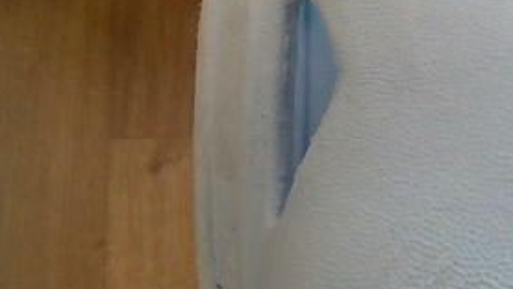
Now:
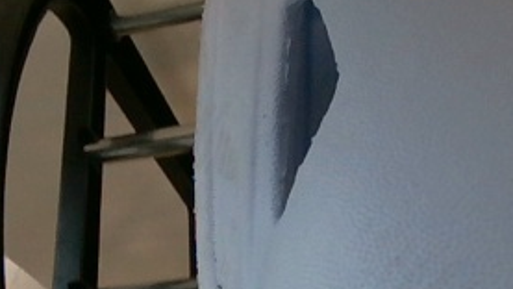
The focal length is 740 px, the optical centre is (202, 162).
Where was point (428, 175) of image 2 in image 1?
moved
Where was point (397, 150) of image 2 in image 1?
moved
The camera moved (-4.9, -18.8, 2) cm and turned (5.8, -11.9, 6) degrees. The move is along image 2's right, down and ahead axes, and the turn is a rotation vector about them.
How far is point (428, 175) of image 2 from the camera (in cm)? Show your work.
Match in image 1: it moved, so can't triangulate
Estimated depth ≈ 6.6 cm
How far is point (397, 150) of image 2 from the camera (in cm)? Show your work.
Match in image 1: it moved, so can't triangulate
Estimated depth ≈ 6.9 cm
